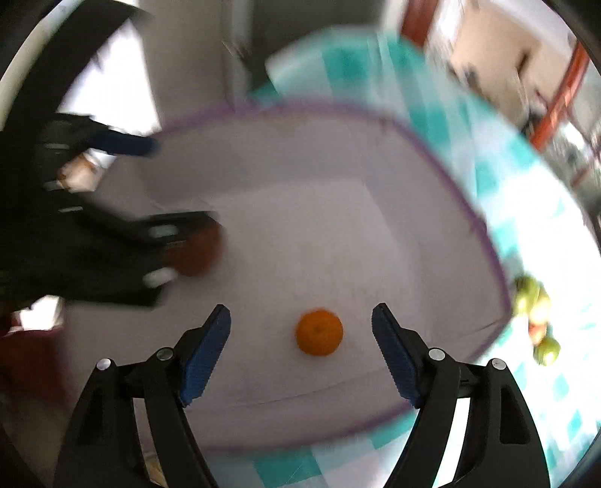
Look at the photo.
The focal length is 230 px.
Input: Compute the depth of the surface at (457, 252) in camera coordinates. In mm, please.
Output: approximately 176 mm
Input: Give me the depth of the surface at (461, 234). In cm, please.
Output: approximately 16.9 cm
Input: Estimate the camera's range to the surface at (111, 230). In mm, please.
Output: approximately 73 mm
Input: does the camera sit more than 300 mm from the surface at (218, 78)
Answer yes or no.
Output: yes
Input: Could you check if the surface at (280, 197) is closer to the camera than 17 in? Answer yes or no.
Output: yes
